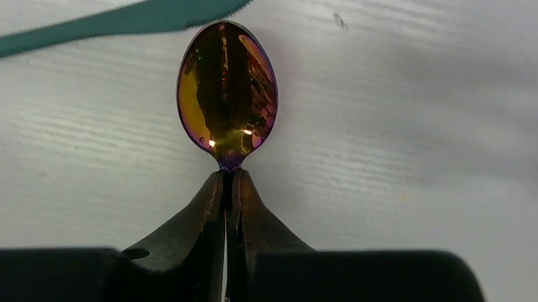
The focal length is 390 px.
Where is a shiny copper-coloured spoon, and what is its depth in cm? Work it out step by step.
Pixel: (226, 78)
Endpoints: (187, 52), (268, 133)
Apparent size = √((268 - 187)² + (133 - 52)²) = 115 px
Real size ≈ 3.8 cm
Distance = focal length × real size / apparent size = 390 × 3.8 / 115 = 12.9 cm
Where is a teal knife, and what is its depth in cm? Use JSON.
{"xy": [196, 5], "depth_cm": 13.5}
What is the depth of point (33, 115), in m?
0.148
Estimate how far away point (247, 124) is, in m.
0.128
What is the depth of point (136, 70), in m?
0.143
